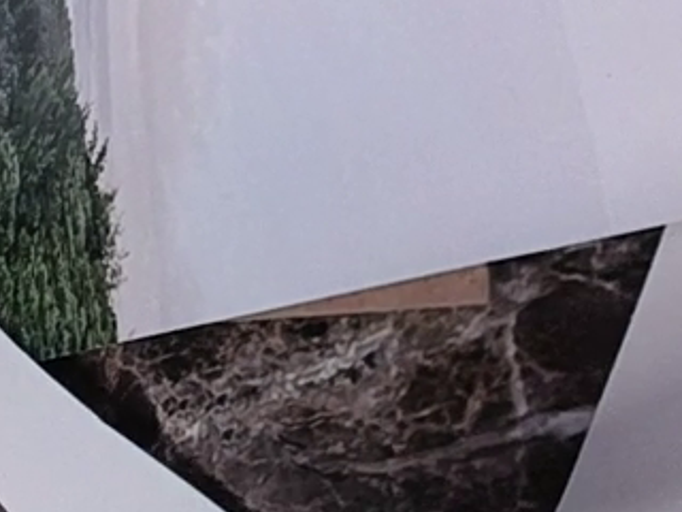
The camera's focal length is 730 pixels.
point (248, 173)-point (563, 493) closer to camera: Point (563, 493)
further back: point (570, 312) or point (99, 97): Point (99, 97)
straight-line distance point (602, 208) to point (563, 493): 38 millimeters
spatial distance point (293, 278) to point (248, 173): 20 millimeters
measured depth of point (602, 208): 85 millimeters
